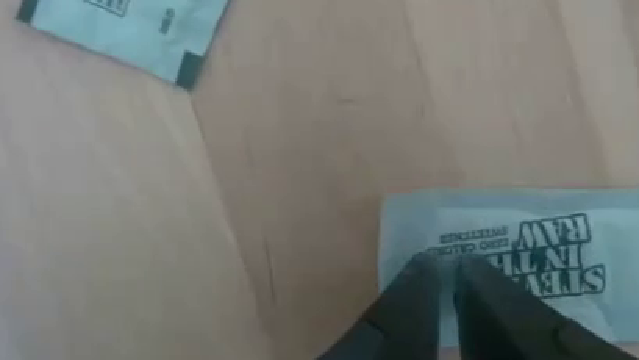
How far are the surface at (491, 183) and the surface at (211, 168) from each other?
55 millimeters
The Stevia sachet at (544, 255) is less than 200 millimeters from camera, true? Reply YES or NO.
YES
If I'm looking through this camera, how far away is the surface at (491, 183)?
99 millimeters
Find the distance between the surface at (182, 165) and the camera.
101 millimeters
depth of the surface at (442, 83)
99 millimeters
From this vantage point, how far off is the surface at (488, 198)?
99 millimeters
